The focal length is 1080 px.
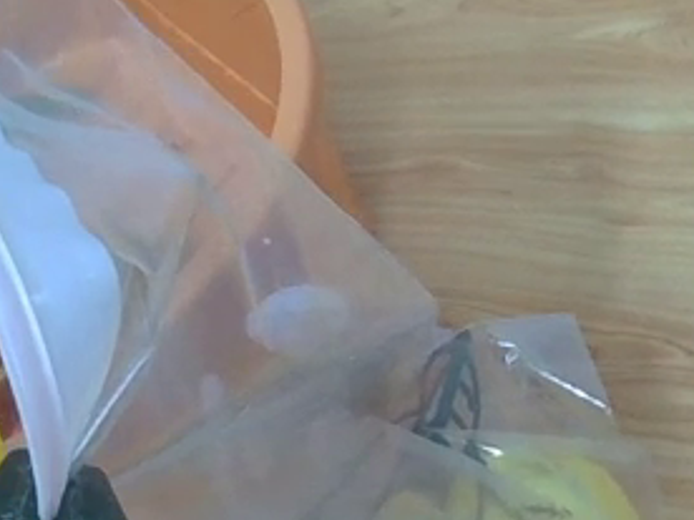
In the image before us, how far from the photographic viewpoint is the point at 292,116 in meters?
0.295

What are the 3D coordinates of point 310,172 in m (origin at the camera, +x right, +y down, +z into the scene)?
(-0.012, -0.024, 0.308)

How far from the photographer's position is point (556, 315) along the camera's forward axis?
43.1cm

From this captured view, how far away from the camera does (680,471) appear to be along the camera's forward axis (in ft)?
1.312

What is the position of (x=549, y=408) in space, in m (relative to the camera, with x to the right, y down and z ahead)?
(0.067, 0.052, 0.392)

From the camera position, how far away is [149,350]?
157mm

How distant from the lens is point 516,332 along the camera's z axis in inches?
16.51

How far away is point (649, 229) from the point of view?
1.442 ft

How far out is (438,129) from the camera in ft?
1.585

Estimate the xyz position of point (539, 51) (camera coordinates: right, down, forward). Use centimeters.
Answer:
(7.5, -8.6, 48.6)

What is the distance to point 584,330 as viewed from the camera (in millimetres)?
429

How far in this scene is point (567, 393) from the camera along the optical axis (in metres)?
0.401
